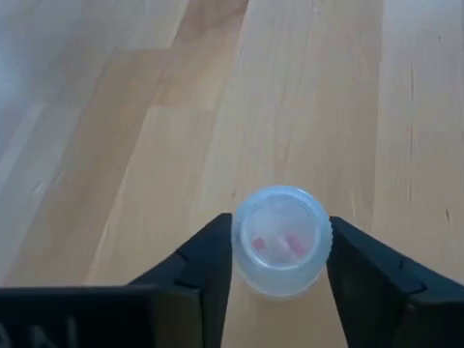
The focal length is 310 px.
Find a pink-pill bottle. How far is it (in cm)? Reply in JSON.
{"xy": [280, 240], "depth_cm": 9.6}
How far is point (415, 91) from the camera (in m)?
0.177
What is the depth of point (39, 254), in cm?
17.4
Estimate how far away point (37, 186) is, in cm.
19.3
